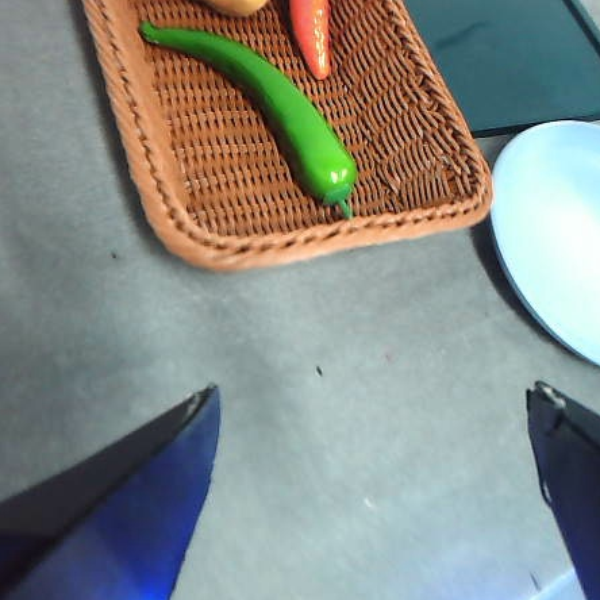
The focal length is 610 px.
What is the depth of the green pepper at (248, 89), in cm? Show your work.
Actual size ~ 14.3 cm
Endpoints: (184, 28), (353, 188)
Apparent size = sqrt((353 - 184)**2 + (188 - 28)**2) = 233 px
Distance = focal length * actual size / apparent size = 610 * 14.3 / 233 = 37.4 cm
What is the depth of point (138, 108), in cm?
29.2
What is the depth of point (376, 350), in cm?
35.1
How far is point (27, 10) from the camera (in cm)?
36.8
